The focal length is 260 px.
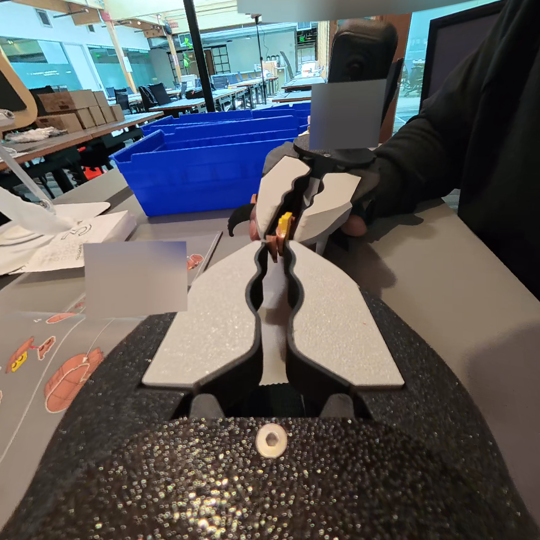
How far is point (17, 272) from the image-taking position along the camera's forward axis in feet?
1.05

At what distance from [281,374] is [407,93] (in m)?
4.89

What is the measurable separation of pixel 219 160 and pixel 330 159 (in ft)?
0.71

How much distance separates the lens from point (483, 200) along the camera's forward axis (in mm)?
279

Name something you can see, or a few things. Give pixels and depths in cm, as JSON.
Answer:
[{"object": "blue bin", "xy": [188, 171], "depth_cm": 38.7}, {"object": "grey table", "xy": [450, 290], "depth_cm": 23.7}]

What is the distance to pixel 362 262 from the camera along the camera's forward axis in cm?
28.5

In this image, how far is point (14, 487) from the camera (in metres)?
0.15

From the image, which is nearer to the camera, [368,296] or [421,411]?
[421,411]

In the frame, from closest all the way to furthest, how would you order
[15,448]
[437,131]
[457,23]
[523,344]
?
[15,448] < [523,344] < [437,131] < [457,23]

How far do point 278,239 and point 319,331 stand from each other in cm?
7.1

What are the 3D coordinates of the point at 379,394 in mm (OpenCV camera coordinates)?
(26, 30, 61)

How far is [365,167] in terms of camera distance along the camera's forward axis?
8.36 inches

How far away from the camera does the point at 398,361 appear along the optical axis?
0.07 m

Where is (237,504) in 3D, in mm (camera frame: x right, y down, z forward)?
(-5, 37, 42)

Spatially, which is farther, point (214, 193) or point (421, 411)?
point (214, 193)

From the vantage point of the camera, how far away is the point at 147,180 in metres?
0.40

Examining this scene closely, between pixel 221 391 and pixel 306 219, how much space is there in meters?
0.12

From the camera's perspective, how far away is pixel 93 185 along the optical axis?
2.035ft
